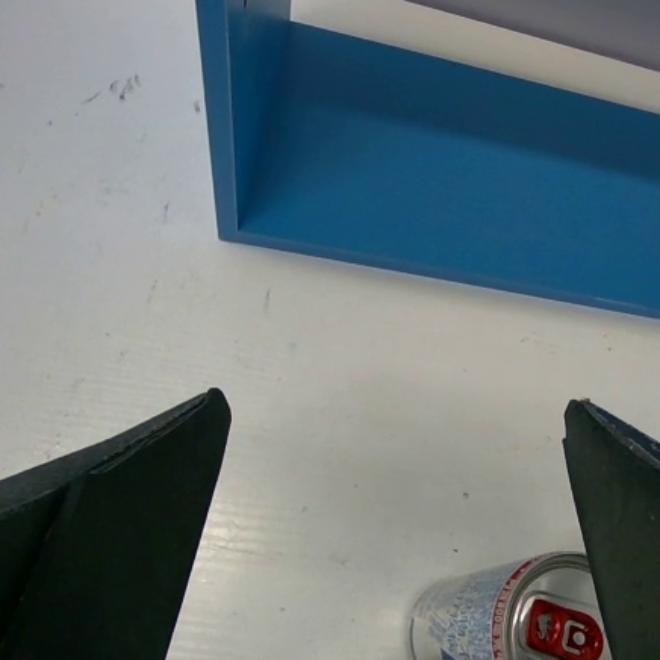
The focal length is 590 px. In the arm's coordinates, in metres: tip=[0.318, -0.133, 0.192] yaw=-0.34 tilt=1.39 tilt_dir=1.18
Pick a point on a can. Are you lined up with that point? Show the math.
Can: pixel (515, 630)
Going straight down, the gripper lands at: (312, 538)
Error right in the picture ≈ 0.051 m
Error up in the picture ≈ -0.047 m
Picture right, in the arm's axes = (cos(yaw), sin(yaw)) = (cos(-0.34), sin(-0.34)) = (0.943, -0.333)
Picture up, in the arm's axes = (-sin(yaw), cos(yaw)) = (0.333, 0.943)
Move = error right * picture right + error up * picture up = 0.051 * (0.943, -0.333) + (-0.047) * (0.333, 0.943) = (0.032, -0.061) m
Goal = tip + move = (0.318, -0.133) + (0.032, -0.061) = (0.350, -0.194) m
Length of the move = sqrt(0.032^2 + (-0.061)^2) = 0.069 m
Lined up (within 0.02 m)? 0.069 >= 0.02, so no
